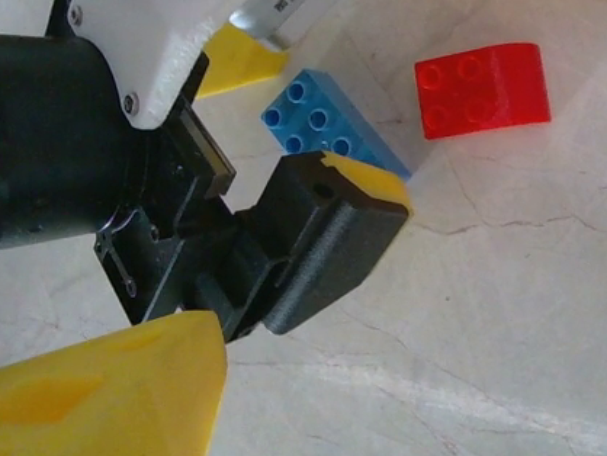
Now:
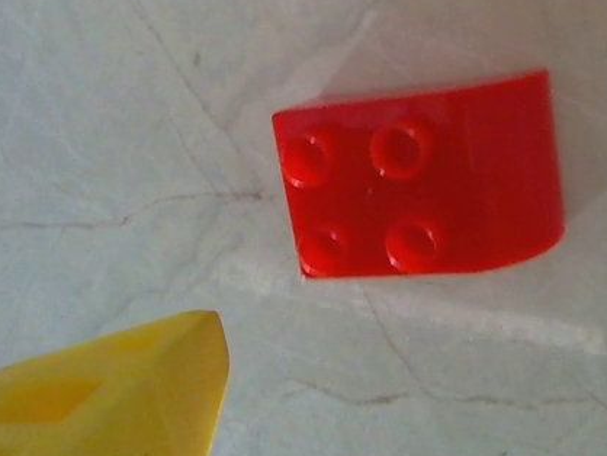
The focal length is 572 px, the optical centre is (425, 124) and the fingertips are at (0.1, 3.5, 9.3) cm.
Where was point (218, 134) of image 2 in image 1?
[381, 91]
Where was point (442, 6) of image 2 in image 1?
[489, 21]
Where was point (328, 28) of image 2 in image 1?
[437, 35]
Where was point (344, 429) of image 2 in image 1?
[440, 251]
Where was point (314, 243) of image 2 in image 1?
[433, 115]
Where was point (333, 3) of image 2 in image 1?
[439, 24]
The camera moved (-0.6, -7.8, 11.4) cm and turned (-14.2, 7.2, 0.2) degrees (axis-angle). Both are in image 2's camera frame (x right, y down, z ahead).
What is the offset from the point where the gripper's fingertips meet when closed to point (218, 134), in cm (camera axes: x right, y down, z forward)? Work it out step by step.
Match in image 1: (381, 91)
Lens distortion: small
Without the rotation = (381, 91) rotated by (14.2, -7.2, -0.2) degrees = (303, -58)
Parallax in y = -58 − 134 = -192 px
Pixels from centre = -58 − 124 = -182 px
Depth = (focal length × move down − pixels from centre × move ahead) / parallax = (572 × (-7.8) − (-182) × 11.4) / (-192) = (-4461.6 − (-2074.8)) / (-192) = -2386.8 / (-192) = 12.4 cm
Right of the camera = (x − centre x) × depth / focal length = (218 − 425) × 12.4 / 572 = -4.5 cm
Down from the camera = (y − centre y) × depth / focal length = (134 − 124) × 12.4 / 572 = 0.2 cm
Offset = (right, down, depth) − fingertips = (-4.5, 0.2, 12.4) − (0.1, 3.5, 9.3) = (-4.6, -3.3, 3.1) cm
Between the fingers? no
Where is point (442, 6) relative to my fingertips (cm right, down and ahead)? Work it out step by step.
Match in image 1: (489, 21)
Lens distortion: small
Without the rotation = (489, 21) rotated by (14.2, -7.2, -0.2) degrees = (418, -135)
Parallax in y = -135 − 6 = -141 px
Pixels from centre = -135 − 124 = -259 px
Depth = (focal length × move down − pixels from centre × move ahead) / parallax = (572 × (-7.8) − (-259) × 11.4) / (-141) = (-4461.6 − (-2952.6)) / (-141) = -1509 / (-141) = 10.7 cm
Right of the camera = (x − centre x) × depth / focal length = (442 − 425) × 10.7 / 572 = 0.3 cm
Down from the camera = (y − centre y) × depth / focal length = (6 − 124) × 10.7 / 572 = -2.2 cm
Offset = (right, down, depth) − fingertips = (0.3, -2.2, 10.7) − (0.1, 3.5, 9.3) = (0.2, -5.7, 1.4) cm
Between the fingers? no
